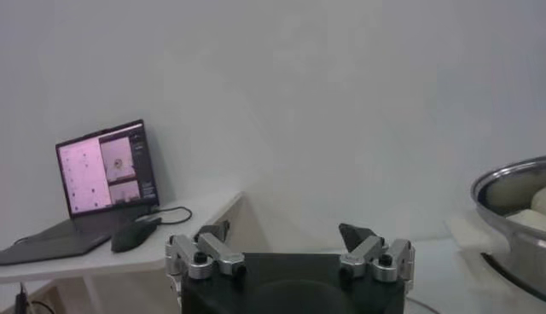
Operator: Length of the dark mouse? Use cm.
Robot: Maybe 11.3 centimetres.
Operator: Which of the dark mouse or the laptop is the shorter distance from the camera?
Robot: Going with the dark mouse.
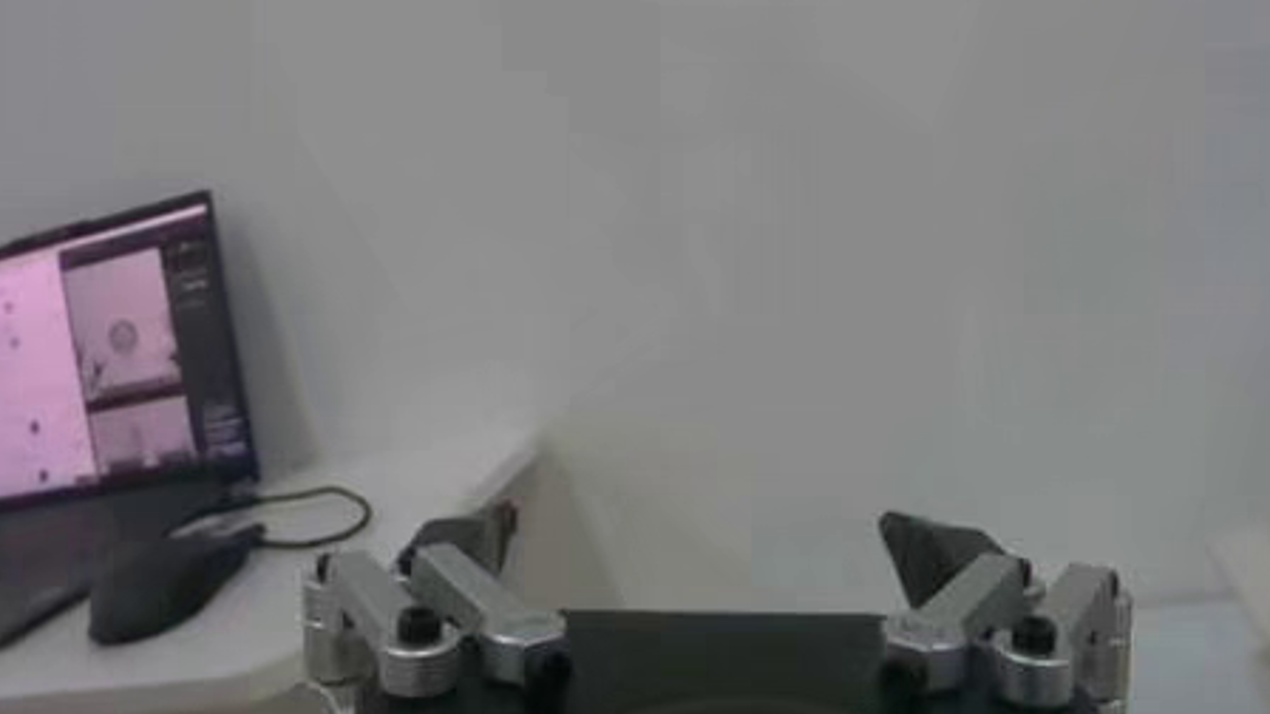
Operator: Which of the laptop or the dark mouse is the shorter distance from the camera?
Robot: Going with the dark mouse.
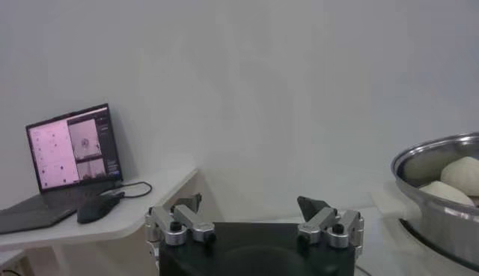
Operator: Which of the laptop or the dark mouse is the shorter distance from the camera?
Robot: Going with the dark mouse.
